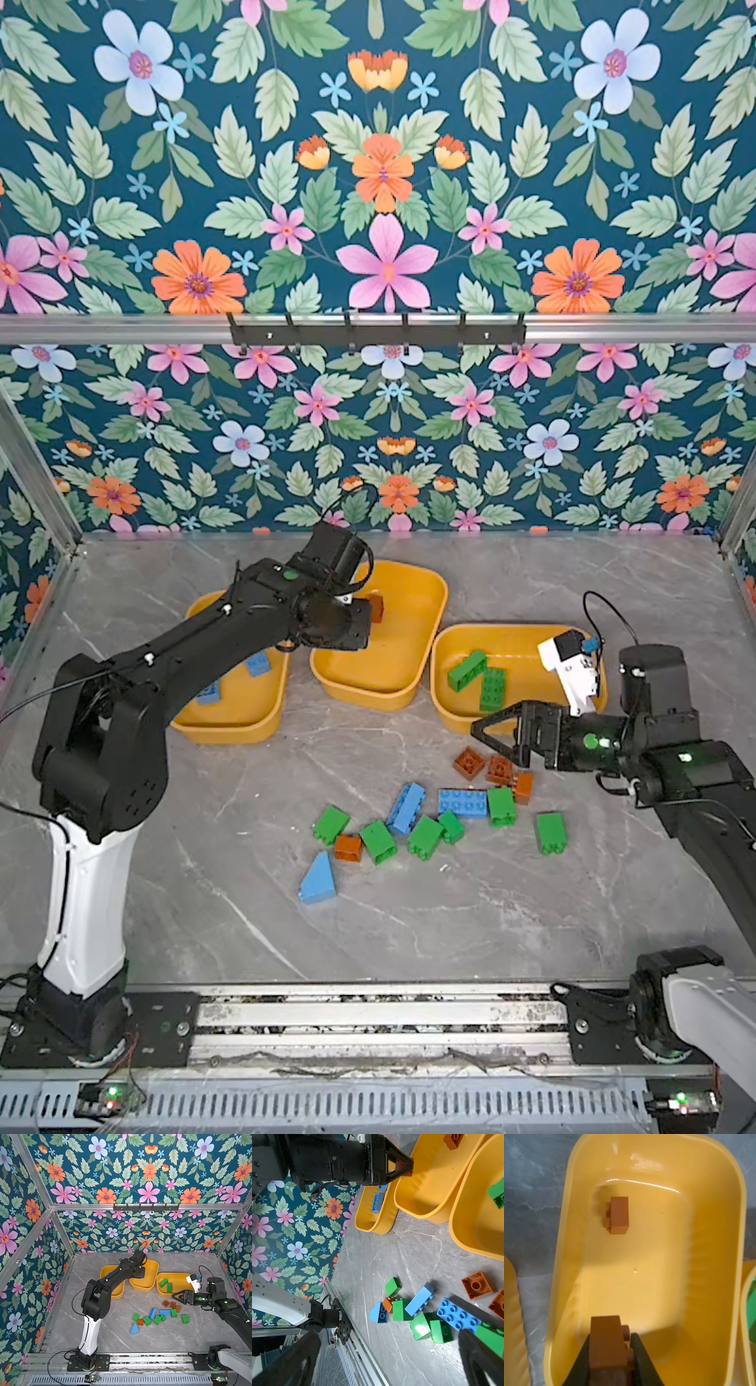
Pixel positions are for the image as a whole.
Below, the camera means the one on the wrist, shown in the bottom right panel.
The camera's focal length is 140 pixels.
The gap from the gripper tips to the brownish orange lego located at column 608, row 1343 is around 0.8 inches.
